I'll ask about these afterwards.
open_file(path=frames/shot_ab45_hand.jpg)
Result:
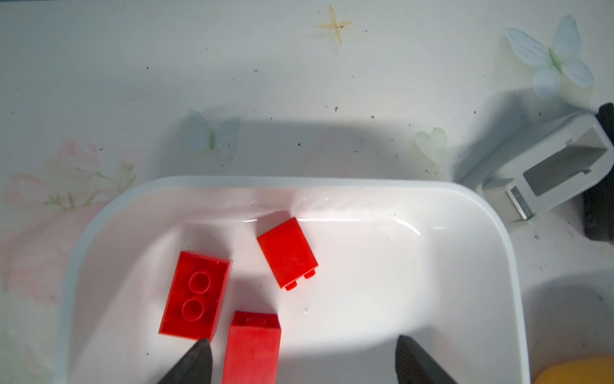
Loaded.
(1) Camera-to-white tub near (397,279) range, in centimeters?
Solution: 19.9 centimeters.
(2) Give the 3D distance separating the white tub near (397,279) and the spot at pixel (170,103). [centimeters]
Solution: 22.5 centimeters.
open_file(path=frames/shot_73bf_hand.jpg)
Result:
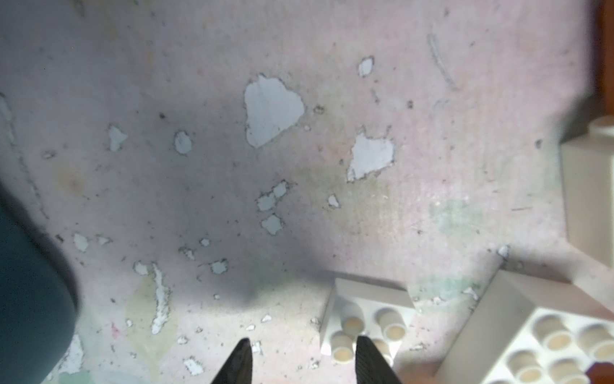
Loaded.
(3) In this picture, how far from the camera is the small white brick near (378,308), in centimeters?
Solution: 9.3 centimeters.
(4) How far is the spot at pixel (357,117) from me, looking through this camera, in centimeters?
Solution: 7.8 centimeters.
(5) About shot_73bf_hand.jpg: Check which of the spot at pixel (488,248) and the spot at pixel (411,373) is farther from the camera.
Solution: The spot at pixel (411,373).
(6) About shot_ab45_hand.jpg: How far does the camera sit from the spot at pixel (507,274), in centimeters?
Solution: 14.8 centimeters.
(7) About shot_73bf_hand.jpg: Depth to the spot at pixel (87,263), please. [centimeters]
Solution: 10.1 centimeters.
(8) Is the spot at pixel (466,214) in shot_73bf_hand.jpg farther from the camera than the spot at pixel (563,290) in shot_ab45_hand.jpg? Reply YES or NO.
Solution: NO.
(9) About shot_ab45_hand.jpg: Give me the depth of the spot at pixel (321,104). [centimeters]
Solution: 21.6 centimeters.
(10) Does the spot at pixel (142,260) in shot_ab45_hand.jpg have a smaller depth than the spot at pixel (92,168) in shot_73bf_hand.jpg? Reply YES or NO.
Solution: NO.
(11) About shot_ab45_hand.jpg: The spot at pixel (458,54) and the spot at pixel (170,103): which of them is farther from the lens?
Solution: The spot at pixel (458,54).
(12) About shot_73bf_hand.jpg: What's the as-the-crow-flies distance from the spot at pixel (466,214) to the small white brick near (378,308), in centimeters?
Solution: 4.6 centimeters.
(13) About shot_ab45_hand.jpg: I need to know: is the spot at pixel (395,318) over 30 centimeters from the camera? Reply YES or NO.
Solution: NO.
